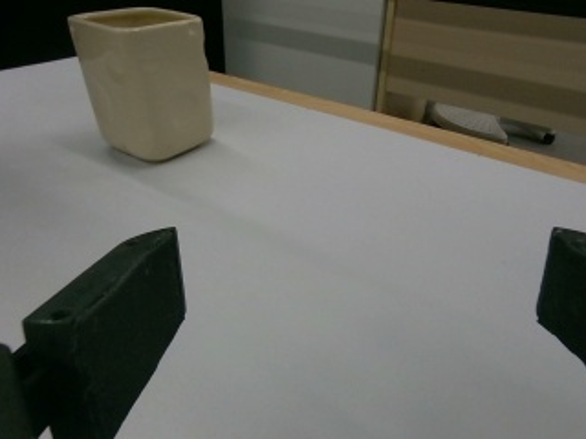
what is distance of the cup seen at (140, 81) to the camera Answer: The camera is 30.4 cm from the cup seen at (140, 81).
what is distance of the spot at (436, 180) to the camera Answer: The camera is 33.0 cm from the spot at (436, 180).
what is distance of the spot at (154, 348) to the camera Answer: The camera is 8.2 cm from the spot at (154, 348).
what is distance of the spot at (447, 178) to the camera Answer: The camera is 33.4 cm from the spot at (447, 178).
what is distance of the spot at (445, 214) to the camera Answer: The camera is 28.7 cm from the spot at (445, 214).
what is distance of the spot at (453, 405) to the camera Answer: The camera is 16.8 cm from the spot at (453, 405).
